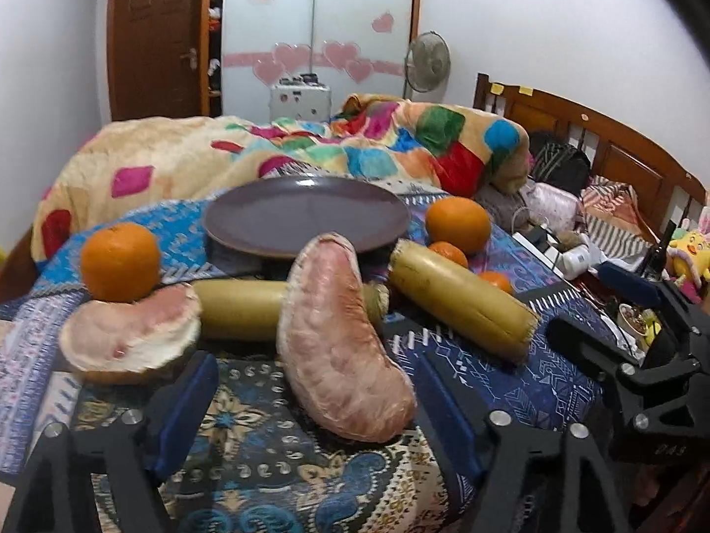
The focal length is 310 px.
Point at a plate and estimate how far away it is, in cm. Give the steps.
Location: (269, 218)
Edge pixels: (203, 217), (409, 217)
Apparent span = 409 - 203 = 206 px
Real span: about 18.8 cm
Depth = focal length * real span / apparent span = 310 * 18.8 / 206 = 28.3 cm
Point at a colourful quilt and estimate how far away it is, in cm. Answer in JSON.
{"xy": [140, 162], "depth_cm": 52.9}
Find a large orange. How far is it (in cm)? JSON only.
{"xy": [121, 256], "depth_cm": 17.2}
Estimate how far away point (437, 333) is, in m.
0.175
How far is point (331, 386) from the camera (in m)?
0.116
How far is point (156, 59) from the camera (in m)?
1.773
